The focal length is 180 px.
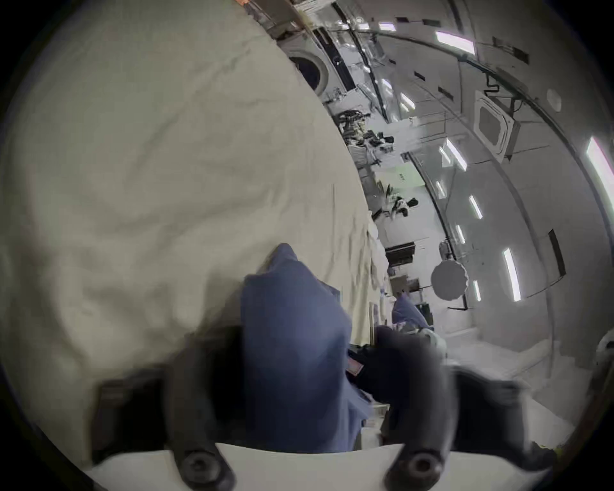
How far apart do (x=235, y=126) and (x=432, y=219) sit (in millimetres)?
6720

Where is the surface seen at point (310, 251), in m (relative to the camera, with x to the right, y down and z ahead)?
(0.004, 0.006, 0.221)

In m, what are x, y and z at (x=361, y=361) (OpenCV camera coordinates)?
(0.066, 0.139, 0.185)

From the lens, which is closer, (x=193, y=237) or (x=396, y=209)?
(x=193, y=237)

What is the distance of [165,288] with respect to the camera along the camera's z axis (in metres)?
0.07

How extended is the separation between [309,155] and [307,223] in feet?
0.49

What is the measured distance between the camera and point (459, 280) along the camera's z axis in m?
2.65

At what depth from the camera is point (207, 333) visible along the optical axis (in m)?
0.08

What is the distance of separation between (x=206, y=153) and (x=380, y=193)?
16.617ft

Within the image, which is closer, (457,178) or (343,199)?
(343,199)

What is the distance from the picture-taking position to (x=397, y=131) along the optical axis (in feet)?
17.24

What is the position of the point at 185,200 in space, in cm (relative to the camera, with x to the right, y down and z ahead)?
(-7.0, -2.6, 8.8)

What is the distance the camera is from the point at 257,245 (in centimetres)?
13.8

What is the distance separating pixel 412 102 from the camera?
4995 mm

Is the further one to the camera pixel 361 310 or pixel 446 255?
pixel 446 255

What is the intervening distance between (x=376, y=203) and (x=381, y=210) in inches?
18.39

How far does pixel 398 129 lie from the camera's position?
525.3cm

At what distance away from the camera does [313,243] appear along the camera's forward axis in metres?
0.23

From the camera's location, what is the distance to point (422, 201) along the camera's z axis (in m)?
5.18

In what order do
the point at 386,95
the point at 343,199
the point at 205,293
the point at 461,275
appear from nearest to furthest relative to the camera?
the point at 205,293 < the point at 343,199 < the point at 461,275 < the point at 386,95

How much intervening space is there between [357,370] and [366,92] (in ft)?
28.23

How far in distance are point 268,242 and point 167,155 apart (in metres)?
0.10

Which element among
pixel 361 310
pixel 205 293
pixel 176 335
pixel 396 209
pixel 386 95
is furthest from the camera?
pixel 386 95
